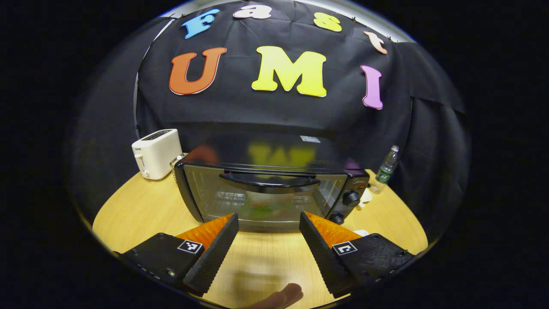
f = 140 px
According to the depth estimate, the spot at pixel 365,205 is 0.340 m from the camera.
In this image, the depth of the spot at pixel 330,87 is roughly 0.523 m.
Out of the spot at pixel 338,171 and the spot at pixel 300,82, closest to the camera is the spot at pixel 338,171.
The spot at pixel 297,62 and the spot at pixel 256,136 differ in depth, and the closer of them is the spot at pixel 256,136.
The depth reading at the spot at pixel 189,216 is 0.269 m.
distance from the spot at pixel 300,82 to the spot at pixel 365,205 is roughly 0.605 m
